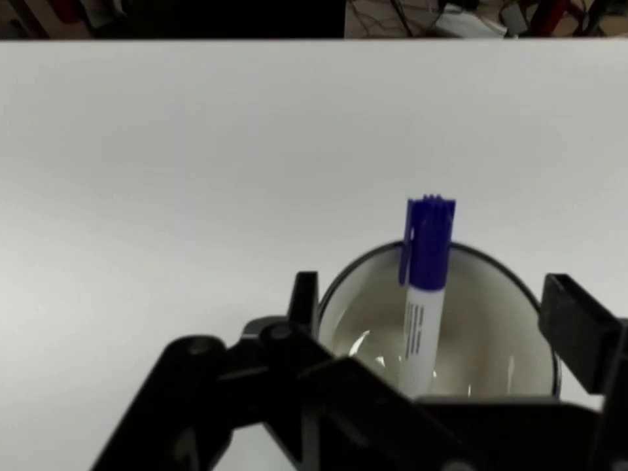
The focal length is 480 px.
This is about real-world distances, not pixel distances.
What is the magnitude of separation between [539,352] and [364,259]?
0.261 ft

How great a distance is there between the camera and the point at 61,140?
1.064 feet

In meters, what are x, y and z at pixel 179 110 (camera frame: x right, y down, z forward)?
(-0.091, -0.085, 0.333)

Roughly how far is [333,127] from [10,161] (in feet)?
0.680

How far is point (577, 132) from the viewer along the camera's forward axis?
32.2 centimetres

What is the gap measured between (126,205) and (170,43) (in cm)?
13.2

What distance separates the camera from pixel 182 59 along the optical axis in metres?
0.350

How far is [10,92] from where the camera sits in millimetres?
340

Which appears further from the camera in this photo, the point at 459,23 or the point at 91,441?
the point at 459,23

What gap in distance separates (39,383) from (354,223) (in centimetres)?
19.4

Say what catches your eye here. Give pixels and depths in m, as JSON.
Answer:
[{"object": "pen", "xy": [426, 280], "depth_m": 0.176}]

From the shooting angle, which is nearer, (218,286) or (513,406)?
(513,406)

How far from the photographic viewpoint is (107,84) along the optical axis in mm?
342

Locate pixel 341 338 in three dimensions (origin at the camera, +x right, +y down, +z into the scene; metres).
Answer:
(0.012, 0.046, 0.213)

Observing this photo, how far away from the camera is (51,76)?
345 mm

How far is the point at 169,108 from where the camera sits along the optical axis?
33.3 cm

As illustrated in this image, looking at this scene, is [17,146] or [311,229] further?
[17,146]

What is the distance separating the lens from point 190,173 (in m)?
0.314
